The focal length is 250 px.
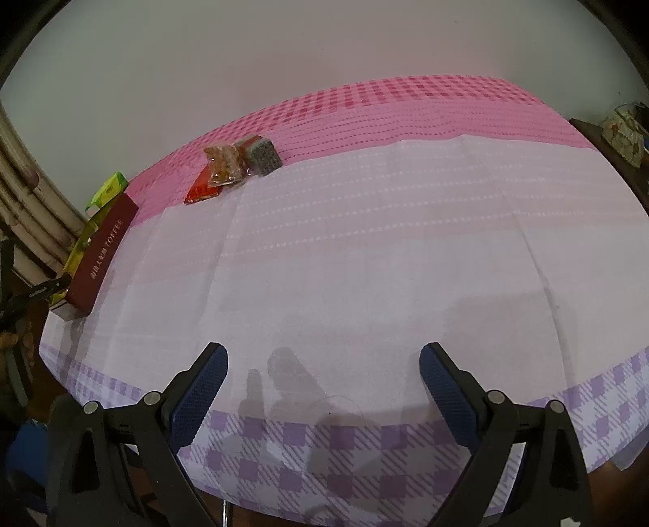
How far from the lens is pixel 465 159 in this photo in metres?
0.189

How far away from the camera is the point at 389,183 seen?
0.195 m

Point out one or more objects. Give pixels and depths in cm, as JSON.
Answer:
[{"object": "loose snacks", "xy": [233, 170], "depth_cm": 25.5}]

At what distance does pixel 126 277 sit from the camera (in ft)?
0.830

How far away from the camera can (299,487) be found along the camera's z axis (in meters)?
0.095

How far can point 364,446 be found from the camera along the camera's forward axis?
0.331ft

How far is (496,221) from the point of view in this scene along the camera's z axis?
0.146m

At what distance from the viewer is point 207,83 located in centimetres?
37.8

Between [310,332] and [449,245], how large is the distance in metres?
0.105

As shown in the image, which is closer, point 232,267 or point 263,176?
point 232,267

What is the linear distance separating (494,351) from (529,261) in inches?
2.70

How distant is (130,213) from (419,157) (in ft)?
1.575

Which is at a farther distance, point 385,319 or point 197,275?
point 197,275

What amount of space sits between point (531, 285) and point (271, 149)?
0.268 meters

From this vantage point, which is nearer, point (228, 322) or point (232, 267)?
point (228, 322)

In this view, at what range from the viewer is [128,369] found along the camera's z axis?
17.0 cm

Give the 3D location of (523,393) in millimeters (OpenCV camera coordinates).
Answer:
(102, 61, 89)

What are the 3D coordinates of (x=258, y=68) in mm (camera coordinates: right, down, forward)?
(-142, -429, 367)
